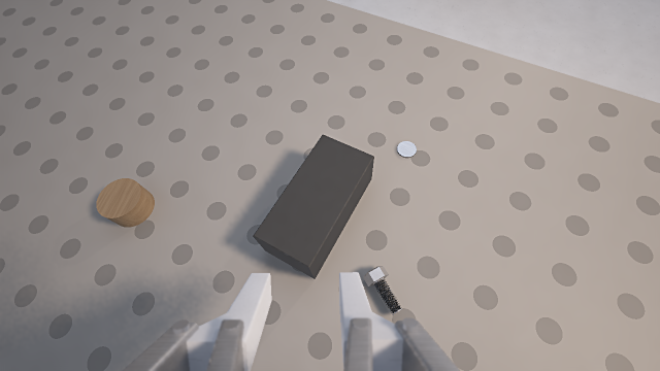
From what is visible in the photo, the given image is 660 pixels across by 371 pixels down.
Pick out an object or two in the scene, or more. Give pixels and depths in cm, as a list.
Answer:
- bolt (383, 288): 23.6 cm
- box (316, 205): 23.9 cm
- coin (406, 149): 30.2 cm
- cylinder (125, 202): 27.1 cm

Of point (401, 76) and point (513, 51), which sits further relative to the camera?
point (513, 51)

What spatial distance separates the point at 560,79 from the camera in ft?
1.09

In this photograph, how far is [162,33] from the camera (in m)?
0.41

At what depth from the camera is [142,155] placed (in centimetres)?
32.0

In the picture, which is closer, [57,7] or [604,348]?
[604,348]

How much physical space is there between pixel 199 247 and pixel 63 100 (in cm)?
25.6

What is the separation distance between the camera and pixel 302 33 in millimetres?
389

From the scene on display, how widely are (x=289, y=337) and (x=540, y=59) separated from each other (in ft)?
4.51

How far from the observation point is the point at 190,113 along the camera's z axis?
13.42 inches

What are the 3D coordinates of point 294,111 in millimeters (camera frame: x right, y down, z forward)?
(-37, -76, 334)

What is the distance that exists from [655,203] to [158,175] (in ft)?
1.43

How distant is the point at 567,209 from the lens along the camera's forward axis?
0.879 ft

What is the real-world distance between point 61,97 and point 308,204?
333 millimetres

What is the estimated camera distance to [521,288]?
0.24 m

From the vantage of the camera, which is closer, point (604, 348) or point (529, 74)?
point (604, 348)

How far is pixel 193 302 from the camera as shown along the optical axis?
9.90 inches

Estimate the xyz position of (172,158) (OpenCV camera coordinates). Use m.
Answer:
(-0.154, -0.027, 0.316)
